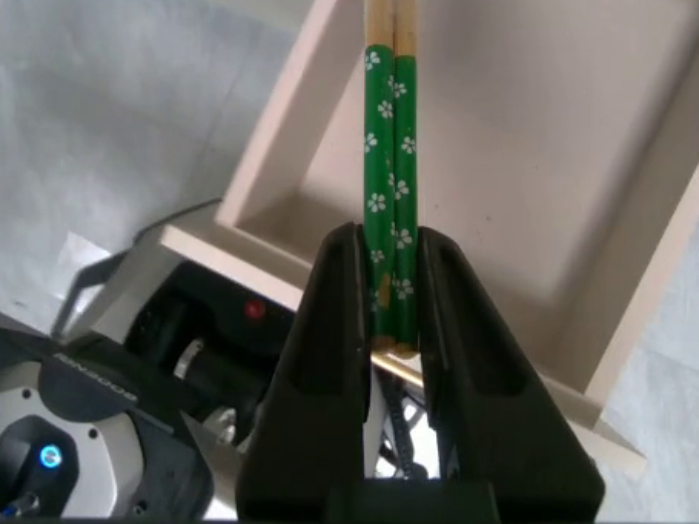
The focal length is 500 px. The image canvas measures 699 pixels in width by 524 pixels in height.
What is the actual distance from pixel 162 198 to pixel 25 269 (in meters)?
0.377

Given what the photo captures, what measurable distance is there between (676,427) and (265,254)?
842 mm

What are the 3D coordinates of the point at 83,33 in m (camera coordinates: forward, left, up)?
(1.049, 0.561, 0.484)

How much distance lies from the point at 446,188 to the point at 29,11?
1.048 m

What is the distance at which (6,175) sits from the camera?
3.637 ft

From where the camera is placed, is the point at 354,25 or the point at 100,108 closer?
the point at 354,25

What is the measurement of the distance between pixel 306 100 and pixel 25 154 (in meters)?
0.919

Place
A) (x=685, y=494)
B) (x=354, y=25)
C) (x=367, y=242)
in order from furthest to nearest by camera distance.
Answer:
(x=685, y=494), (x=354, y=25), (x=367, y=242)

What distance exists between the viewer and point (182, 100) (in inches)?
40.01

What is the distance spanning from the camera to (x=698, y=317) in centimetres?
87.4

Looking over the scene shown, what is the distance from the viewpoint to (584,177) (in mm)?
534

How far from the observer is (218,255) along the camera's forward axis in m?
0.415

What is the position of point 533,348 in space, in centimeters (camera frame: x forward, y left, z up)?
(53.3, -19.5, -9.1)

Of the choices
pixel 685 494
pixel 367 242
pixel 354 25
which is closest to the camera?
pixel 367 242

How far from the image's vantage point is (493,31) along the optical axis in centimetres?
55.1

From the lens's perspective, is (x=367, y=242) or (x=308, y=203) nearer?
(x=367, y=242)

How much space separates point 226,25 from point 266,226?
0.665 meters

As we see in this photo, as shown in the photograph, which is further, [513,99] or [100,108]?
[100,108]

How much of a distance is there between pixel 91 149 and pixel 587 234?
98.4cm

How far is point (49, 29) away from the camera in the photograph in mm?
1061

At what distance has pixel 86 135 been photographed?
1.063 m

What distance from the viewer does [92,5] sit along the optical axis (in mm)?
1043

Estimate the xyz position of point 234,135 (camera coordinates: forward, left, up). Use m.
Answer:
(0.998, 0.229, 0.252)
